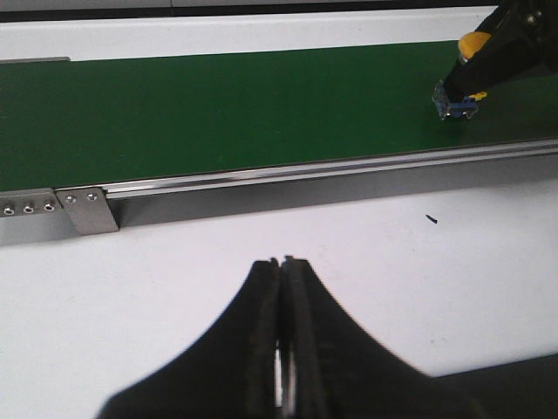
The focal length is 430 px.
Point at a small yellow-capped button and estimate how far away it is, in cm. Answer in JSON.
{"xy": [473, 41], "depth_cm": 35.2}
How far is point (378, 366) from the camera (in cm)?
6.9
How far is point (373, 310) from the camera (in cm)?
37.1
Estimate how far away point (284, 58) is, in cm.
44.2
